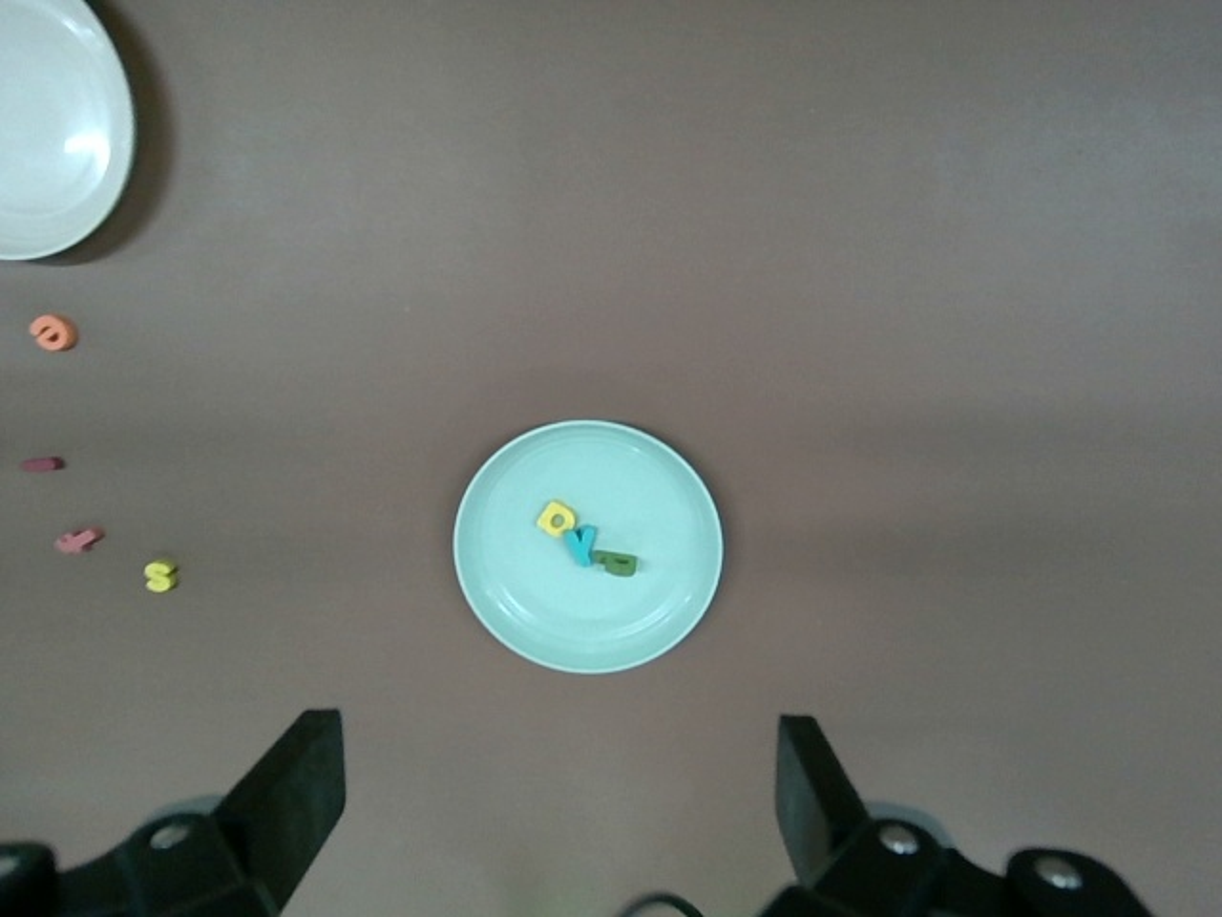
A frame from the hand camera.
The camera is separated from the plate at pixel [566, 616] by 0.583 m.
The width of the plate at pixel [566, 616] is 0.199 m.
